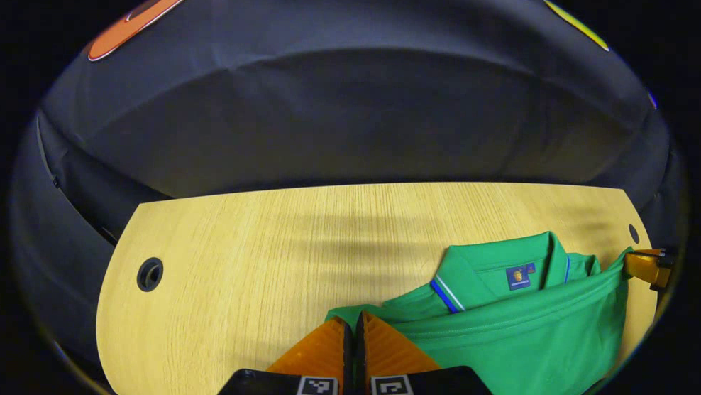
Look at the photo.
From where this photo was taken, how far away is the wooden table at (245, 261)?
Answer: I'd say 8.2 inches.
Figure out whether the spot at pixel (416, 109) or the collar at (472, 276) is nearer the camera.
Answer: The collar at (472, 276), I think.
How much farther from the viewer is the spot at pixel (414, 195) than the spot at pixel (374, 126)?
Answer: 1.7 inches behind.
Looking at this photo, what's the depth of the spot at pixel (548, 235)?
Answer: It's 7.4 inches away.
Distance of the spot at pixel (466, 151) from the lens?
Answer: The camera is 9.6 inches from the spot at pixel (466, 151).
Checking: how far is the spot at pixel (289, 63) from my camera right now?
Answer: Around 6.5 inches.
